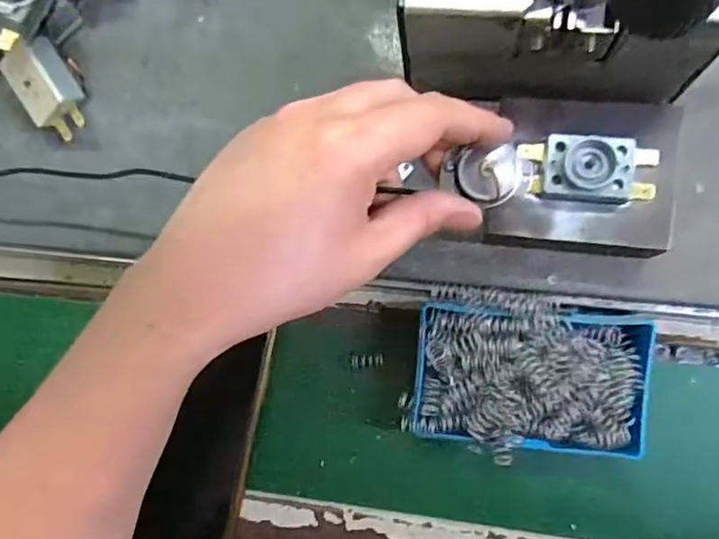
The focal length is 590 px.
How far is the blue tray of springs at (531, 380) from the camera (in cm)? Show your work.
Opposite edges: (416, 369), (647, 393)
Real size ≈ 12.2 cm
Size in the image = sqrt((647 - 416)^2 + (393 - 369)^2) = 232 px
Distance from the camera = focal length * real size / size in the image = 590 * 12.2 / 232 = 31.0 cm
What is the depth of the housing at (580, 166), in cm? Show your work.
Opposite edges: (516, 152), (659, 164)
Real size ≈ 6.5 cm
Size in the image = sqrt((659 - 516)^2 + (164 - 152)^2) = 144 px
Distance from the camera = focal length * real size / size in the image = 590 * 6.5 / 144 = 26.6 cm
